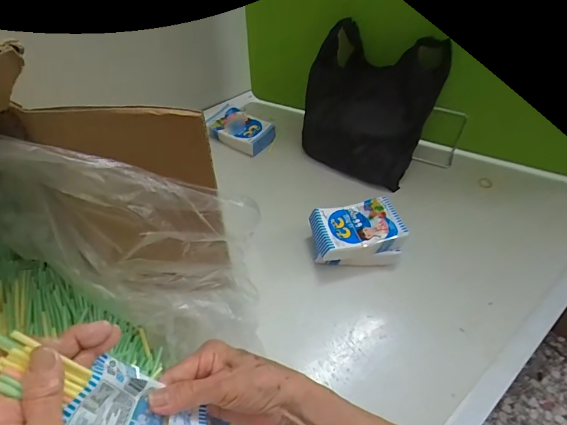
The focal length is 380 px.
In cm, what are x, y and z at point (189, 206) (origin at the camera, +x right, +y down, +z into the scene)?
(-7.7, -0.5, 31.3)

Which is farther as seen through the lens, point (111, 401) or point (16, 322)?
point (16, 322)

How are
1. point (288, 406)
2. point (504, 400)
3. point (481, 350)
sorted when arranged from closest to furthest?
point (288, 406)
point (481, 350)
point (504, 400)

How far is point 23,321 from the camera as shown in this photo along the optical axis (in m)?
0.392

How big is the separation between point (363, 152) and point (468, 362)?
1.031ft

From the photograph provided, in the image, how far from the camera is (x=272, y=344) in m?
0.449

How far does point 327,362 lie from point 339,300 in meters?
0.076

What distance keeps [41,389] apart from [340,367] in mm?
287

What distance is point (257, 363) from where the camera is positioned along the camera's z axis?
0.320 m

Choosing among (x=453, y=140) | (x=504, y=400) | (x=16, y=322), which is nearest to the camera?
(x=16, y=322)

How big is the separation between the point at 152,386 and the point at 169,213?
0.134m

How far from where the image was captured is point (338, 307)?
464 millimetres

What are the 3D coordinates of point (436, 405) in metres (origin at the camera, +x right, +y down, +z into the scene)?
(0.178, 0.226, 0.449)

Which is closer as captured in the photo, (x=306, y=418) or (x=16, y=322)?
(x=306, y=418)

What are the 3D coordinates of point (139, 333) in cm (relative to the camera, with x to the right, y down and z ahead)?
(-15.1, 12.8, 40.5)

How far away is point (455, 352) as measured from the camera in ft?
1.487

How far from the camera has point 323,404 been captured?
320mm

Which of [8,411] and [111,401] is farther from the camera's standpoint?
[111,401]

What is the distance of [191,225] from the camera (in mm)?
319

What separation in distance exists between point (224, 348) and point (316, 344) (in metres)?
0.141

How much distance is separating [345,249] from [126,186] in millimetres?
273

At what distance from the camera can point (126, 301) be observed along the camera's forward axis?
36.6 centimetres

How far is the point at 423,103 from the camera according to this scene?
0.553 m
